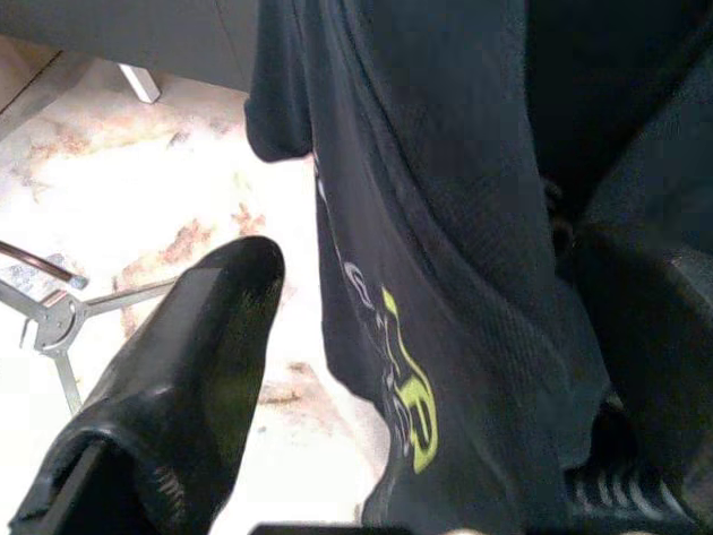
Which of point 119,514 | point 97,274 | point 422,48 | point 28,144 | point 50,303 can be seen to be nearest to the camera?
point 119,514

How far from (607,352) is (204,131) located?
1.144 m

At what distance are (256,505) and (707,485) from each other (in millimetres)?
768

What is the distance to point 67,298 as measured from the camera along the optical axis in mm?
596

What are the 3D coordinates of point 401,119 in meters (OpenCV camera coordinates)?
(0.008, -0.028, 0.085)

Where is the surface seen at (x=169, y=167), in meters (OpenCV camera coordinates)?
(-0.435, -0.231, 1.054)

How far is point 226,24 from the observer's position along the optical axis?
70.8 centimetres

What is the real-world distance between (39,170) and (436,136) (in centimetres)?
128.3

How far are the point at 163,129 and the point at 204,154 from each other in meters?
0.144

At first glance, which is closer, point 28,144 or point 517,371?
point 517,371

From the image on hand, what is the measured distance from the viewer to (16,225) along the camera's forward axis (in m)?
1.014

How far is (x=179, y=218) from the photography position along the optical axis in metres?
0.989

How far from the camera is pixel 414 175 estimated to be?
8.6 cm

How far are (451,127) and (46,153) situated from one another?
1.310m

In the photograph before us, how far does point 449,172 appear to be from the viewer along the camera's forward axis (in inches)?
3.19

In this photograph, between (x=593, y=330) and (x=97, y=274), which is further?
(x=97, y=274)

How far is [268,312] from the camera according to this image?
89mm

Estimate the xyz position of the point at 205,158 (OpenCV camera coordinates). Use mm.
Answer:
(-352, -252, 1058)

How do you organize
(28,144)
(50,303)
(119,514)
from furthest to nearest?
(28,144) → (50,303) → (119,514)

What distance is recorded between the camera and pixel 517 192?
0.252 feet

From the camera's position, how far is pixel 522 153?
76 millimetres
